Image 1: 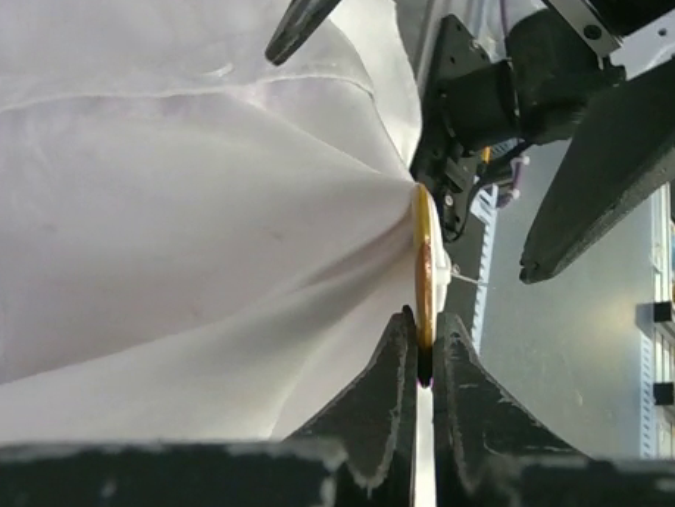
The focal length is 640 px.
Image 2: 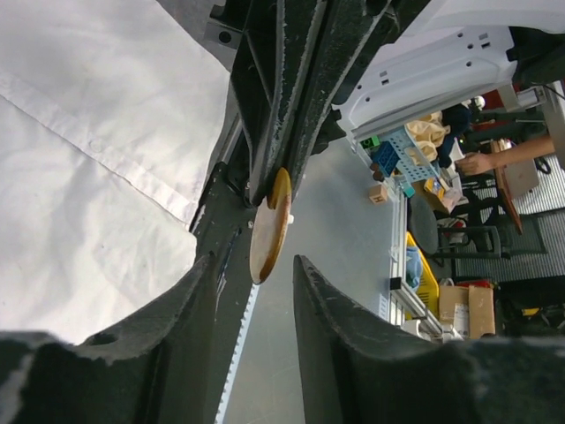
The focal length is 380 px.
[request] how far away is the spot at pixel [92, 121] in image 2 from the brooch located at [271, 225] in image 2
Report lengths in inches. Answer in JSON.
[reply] {"value_in": 12.2}
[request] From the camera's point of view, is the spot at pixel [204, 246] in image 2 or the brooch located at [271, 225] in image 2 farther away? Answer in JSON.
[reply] {"value": "spot at pixel [204, 246] in image 2"}
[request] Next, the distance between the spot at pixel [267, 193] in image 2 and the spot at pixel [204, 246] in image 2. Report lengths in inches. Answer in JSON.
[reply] {"value_in": 12.6}
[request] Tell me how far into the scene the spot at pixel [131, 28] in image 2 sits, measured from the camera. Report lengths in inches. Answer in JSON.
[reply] {"value_in": 17.3}
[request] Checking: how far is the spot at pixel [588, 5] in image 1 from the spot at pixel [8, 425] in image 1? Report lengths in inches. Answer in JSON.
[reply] {"value_in": 8.9}
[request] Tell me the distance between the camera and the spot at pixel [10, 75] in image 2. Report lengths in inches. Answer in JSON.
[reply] {"value_in": 12.4}
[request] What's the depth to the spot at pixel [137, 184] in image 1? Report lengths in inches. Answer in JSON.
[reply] {"value_in": 9.0}
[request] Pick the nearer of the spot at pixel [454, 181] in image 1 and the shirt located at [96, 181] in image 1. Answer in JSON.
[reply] {"value": "shirt located at [96, 181] in image 1"}
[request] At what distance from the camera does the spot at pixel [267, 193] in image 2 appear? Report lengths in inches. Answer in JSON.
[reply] {"value_in": 5.8}
